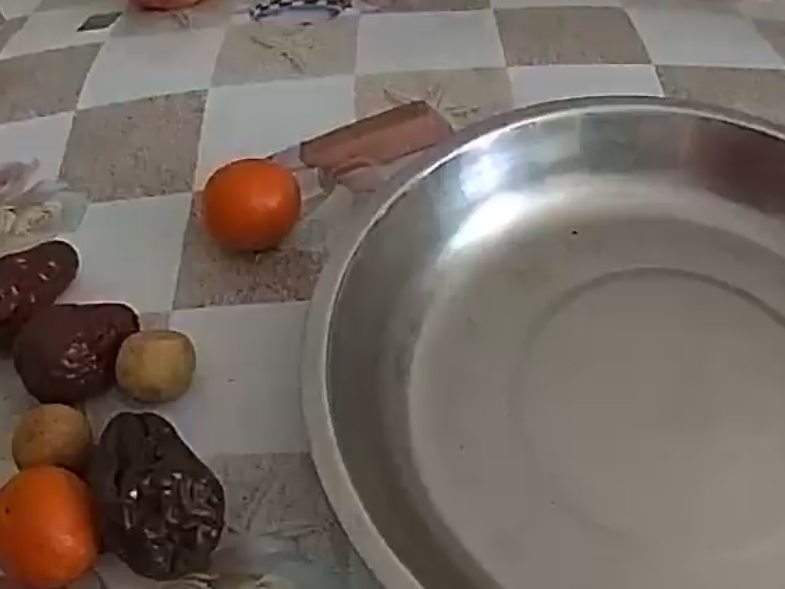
(1) Suppose the robot's fingers can barely span the orange located at (39, 527). Would they span the steel bowl located at (659, 400)?
Solution: No.
(2) Would a sticker reading 'bigger of the pair' be misplaced if it went on the dark wrinkled fruit located at (155, 495) rather than the steel bowl located at (659, 400)?
Solution: Yes.
(3) Sweeping your eyes across from the right edge, would the steel bowl located at (659, 400) be seen before or after the midpoint?
Solution: Before.
(4) To shove the steel bowl located at (659, 400) toward the middle of the image, which side of it do you press on, right or left?
Solution: Right.
(5) Which image direction, left or right, takes a centred tool away from the dark wrinkled fruit located at (155, 495)?
Solution: Right.
